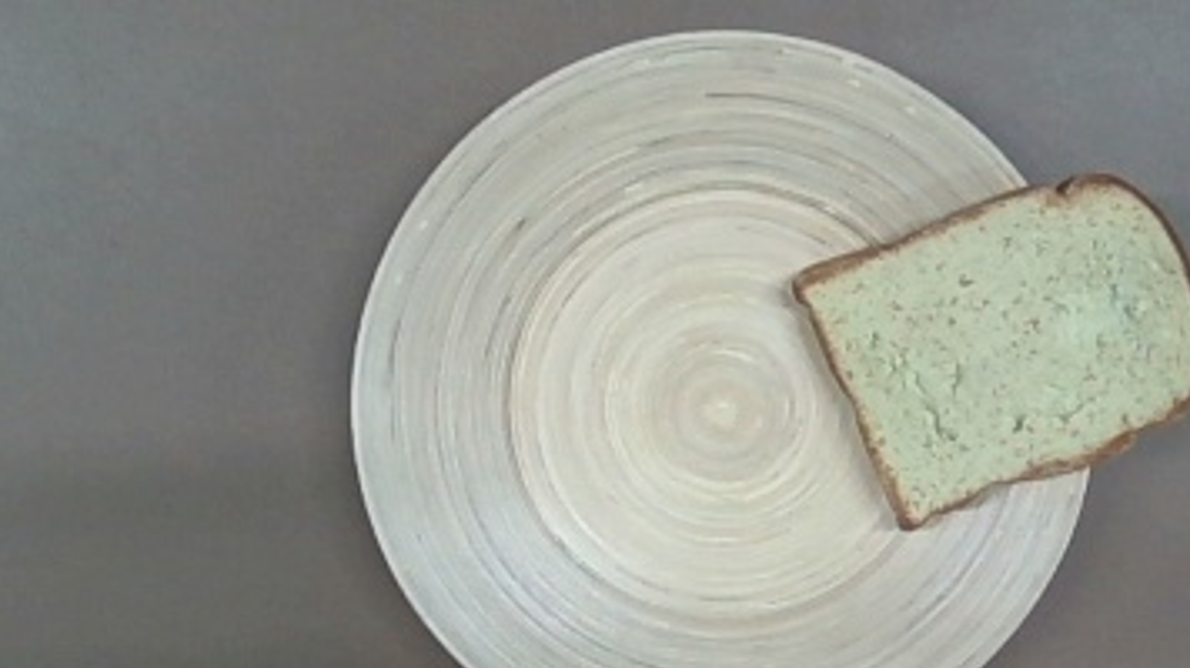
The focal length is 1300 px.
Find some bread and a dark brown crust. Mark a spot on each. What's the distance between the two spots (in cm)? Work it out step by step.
Bread: pixel (1007, 342), depth ≈ 50.5 cm
Dark brown crust: pixel (1067, 192), depth ≈ 48.6 cm
Offset in the image plane ≈ 5.8 cm
Depth offset = 50.5 − 48.6 = 1.9 cm
Distance = √(offset in the image plane² + depth offset²) = √(5.8² + 1.9²) = 6.1 cm
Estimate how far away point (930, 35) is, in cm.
53.5
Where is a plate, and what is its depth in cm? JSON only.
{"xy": [630, 512], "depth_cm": 55.7}
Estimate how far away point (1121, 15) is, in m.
0.534
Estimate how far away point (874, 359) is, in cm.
52.2
